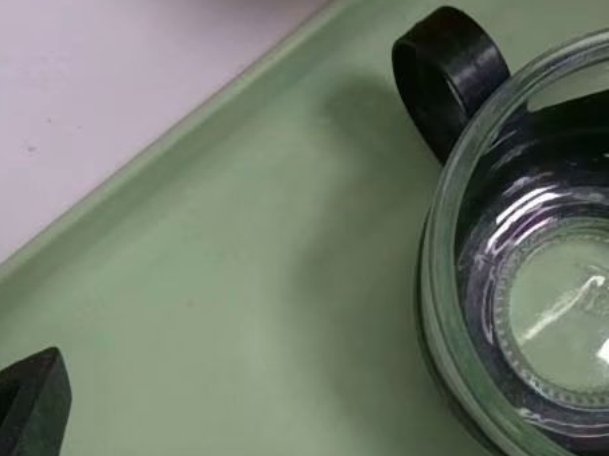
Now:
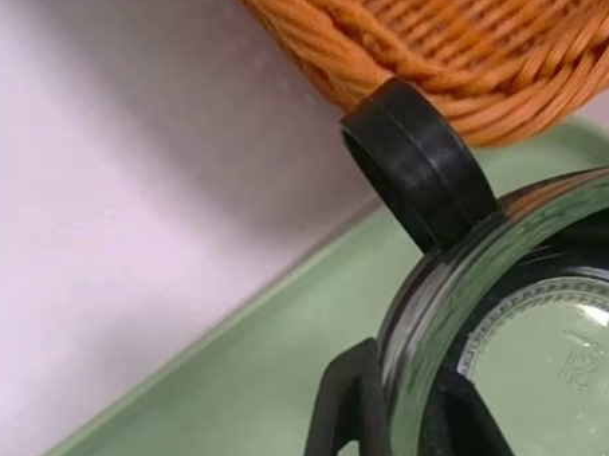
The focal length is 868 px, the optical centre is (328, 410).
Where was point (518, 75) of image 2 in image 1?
out of view
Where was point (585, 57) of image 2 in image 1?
out of view
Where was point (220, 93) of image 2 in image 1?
out of view
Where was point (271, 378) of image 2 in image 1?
[251, 206]
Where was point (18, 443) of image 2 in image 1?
out of view
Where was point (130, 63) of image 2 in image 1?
out of view
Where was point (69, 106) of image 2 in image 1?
out of view
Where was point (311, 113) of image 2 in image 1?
out of view
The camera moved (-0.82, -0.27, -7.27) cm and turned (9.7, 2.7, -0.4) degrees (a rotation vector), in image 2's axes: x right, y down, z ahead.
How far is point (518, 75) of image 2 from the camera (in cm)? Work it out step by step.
In image 1: out of view, so can't triangulate
Depth ≈ 20.1 cm
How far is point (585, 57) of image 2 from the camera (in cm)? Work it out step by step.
In image 1: out of view, so can't triangulate
Depth ≈ 20.2 cm
